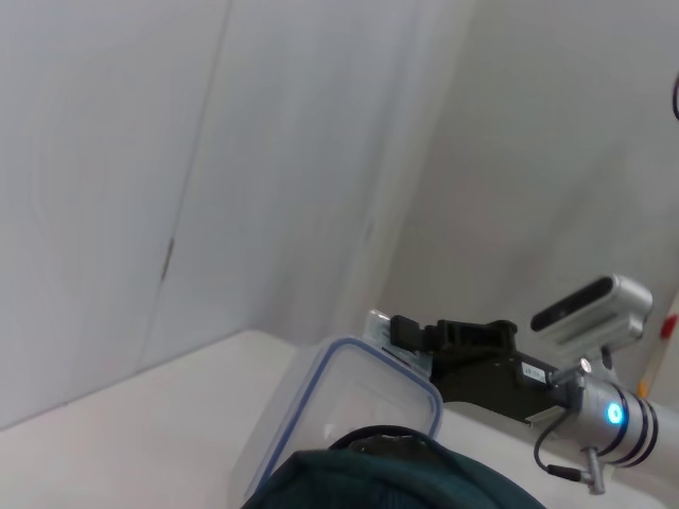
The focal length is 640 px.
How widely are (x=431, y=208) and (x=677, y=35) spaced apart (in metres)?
0.623

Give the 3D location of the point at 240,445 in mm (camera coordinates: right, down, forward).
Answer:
(-86, 175, 603)

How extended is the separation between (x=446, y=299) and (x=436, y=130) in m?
0.402

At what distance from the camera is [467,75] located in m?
1.485

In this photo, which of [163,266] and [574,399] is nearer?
[574,399]

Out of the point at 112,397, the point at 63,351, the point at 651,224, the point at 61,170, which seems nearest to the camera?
the point at 61,170

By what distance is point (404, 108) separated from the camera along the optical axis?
46.84 inches

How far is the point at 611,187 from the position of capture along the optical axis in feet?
4.686

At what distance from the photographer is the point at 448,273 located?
5.079 feet

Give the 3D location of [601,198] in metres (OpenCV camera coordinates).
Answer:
(0.592, -0.130, 1.437)

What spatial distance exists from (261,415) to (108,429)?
0.170 meters

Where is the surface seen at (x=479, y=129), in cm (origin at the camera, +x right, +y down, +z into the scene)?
(33.7, -29.4, 149.1)

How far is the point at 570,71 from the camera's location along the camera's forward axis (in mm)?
1424

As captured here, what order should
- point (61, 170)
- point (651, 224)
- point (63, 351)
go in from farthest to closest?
point (651, 224), point (63, 351), point (61, 170)

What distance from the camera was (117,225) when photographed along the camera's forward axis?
0.523 metres

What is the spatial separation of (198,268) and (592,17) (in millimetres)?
1134

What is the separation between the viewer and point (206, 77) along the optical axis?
1.853 ft

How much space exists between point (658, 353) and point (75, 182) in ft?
4.572

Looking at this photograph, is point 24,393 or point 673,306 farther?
point 673,306

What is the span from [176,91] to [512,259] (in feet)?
3.678

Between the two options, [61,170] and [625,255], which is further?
[625,255]

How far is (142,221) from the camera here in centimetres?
55.4

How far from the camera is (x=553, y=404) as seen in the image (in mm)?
485
